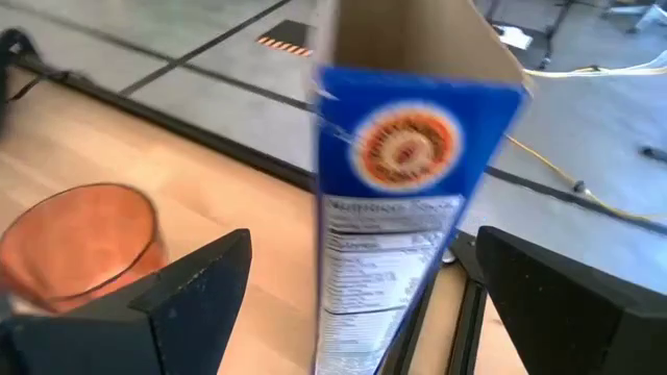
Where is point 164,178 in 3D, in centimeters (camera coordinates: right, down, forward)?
(-23.0, -1.2, 46.4)

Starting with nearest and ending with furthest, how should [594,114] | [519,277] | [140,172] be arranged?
1. [519,277]
2. [140,172]
3. [594,114]

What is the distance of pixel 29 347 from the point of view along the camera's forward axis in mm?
38

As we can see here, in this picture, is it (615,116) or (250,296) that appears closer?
(250,296)

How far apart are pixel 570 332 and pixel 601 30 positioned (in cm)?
448.4

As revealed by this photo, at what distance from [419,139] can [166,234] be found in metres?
0.39

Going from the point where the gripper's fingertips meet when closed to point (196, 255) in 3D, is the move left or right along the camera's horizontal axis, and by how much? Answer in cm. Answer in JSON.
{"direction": "left", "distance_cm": 4.4}

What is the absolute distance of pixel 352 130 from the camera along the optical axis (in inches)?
3.55

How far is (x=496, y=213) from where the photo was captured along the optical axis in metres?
1.64

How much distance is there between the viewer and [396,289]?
0.494ft

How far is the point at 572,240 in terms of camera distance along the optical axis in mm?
1562

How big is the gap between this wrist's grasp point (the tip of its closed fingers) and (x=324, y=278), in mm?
43

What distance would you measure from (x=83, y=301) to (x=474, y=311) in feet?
1.14

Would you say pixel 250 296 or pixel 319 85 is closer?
pixel 319 85

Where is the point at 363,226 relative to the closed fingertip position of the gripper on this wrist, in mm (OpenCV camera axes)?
(0, -5, 8)

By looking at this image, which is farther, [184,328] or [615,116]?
[615,116]

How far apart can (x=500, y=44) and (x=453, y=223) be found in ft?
0.20

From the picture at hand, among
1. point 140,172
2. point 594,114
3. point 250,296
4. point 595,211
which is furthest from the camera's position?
point 594,114

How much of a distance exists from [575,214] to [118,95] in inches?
76.64

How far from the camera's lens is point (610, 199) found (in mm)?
1766

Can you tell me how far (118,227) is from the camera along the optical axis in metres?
0.27

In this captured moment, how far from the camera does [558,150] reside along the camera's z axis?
2013 mm

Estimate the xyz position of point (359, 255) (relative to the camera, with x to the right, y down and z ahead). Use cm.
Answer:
(1.0, 2.6, 12.9)

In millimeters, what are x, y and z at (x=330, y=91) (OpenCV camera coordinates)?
(0, -23, 83)

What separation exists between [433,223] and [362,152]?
0.04 metres

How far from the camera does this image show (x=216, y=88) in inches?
84.54

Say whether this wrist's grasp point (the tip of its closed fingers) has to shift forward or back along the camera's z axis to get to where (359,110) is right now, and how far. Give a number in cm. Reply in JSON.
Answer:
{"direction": "back", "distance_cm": 2.3}
